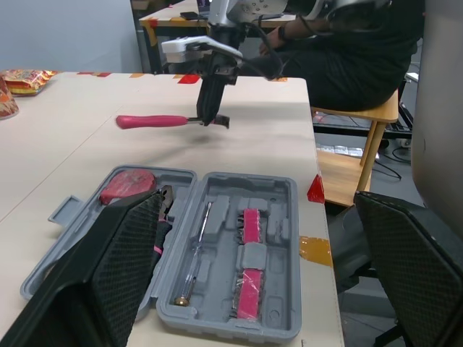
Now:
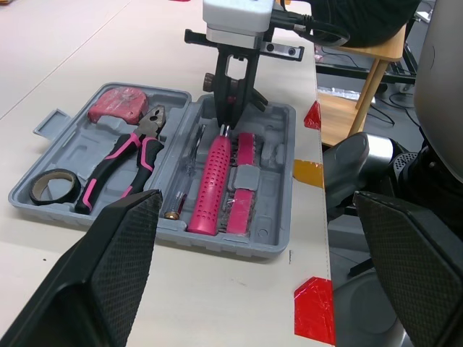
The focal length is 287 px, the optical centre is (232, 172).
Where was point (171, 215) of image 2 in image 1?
[181, 301]
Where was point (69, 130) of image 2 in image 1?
[82, 215]
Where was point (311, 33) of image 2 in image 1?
moved
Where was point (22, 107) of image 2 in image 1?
[39, 193]
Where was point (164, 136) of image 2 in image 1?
[172, 217]
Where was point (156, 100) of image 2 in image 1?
[164, 180]
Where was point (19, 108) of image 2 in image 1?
[37, 195]
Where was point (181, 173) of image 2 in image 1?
[189, 254]
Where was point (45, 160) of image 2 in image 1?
[58, 247]
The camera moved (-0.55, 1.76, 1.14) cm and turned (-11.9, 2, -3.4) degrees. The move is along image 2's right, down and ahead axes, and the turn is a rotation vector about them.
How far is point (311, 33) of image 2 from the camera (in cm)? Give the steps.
Same point in image 1: it moved, so can't triangulate
Estimated depth ≈ 24.4 cm
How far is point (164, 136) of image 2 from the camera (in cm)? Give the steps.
Same point in image 1: (172, 217)
Lens distortion: small
With the camera's turn undone = (172, 217) rotated by (11.9, -2, 3.4) degrees = (161, 153)
Parallax in y = 153 − 136 = 17 px
Pixels from centre = 153 − 172 = -19 px
Depth = (focal length × move down − pixels from centre × move ahead) / parallax = (287 × 1.76 − (-19) × 1.14) / 17 = (505.12 − (-21.66)) / 17 = 526.78 / 17 = 31.0 cm
